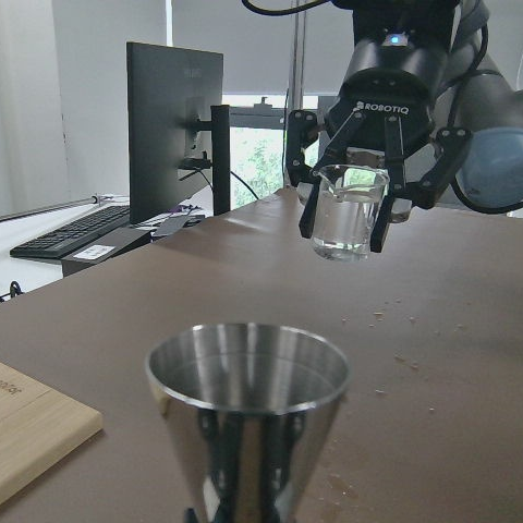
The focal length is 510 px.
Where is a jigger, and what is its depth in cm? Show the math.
Location: (248, 392)
Edge pixels: (166, 423), (330, 423)
Apparent span = 330 - 166 = 164 px
True span ≈ 6.3 cm
Distance = focal length × true span / apparent span = 510 × 6.3 / 164 = 19.6 cm
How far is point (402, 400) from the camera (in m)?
0.484
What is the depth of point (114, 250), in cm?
101.4
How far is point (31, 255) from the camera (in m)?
1.145
